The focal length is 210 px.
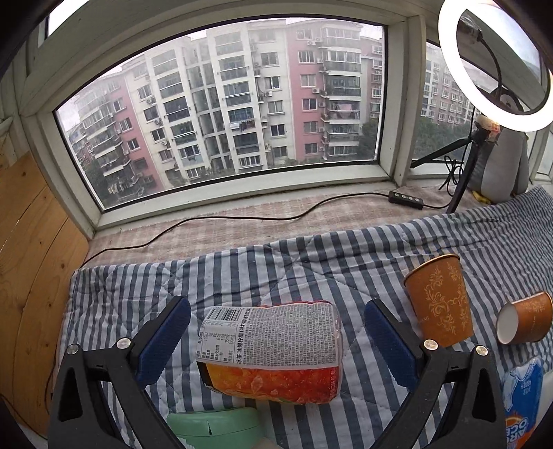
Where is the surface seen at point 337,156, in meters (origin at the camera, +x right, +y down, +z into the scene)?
(0.120, -0.156, 0.389)

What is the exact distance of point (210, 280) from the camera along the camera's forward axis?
247mm

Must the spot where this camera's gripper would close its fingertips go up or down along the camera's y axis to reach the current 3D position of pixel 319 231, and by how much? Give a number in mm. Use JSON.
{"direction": "up", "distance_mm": 40}

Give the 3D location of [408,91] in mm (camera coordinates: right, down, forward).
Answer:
(221, -243, 244)

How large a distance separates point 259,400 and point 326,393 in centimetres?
8.4

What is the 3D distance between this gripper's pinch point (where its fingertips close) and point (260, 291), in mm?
111

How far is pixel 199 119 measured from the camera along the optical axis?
0.303 metres

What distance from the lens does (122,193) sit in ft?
1.227

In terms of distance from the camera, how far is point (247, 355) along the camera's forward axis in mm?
121

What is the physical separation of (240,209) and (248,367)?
280 mm

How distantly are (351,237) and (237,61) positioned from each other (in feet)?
1.022

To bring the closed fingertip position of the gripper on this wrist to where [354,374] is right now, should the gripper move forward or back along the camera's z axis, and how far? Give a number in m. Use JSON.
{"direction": "forward", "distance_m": 0.031}

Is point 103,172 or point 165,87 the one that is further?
point 103,172

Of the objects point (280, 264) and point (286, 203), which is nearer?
point (280, 264)

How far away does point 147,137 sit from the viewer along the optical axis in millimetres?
303

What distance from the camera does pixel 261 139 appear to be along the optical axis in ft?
1.147

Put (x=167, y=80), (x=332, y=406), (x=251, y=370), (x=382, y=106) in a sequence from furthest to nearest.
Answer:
(x=382, y=106), (x=167, y=80), (x=332, y=406), (x=251, y=370)

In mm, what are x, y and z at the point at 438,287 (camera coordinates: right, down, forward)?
(151, 48, 153)

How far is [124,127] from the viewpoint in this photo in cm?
27.5

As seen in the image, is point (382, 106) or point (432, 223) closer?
point (432, 223)

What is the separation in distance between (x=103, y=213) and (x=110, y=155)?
0.524ft

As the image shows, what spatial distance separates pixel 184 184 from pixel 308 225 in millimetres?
259

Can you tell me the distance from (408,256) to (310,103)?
0.284 metres

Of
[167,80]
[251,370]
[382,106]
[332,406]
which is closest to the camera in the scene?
[251,370]

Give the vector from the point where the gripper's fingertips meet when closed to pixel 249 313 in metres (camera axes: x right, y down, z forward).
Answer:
(-0.020, 0.022, 0.016)

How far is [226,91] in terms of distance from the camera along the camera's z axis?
275 mm

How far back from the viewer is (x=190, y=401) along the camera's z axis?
15.1 cm
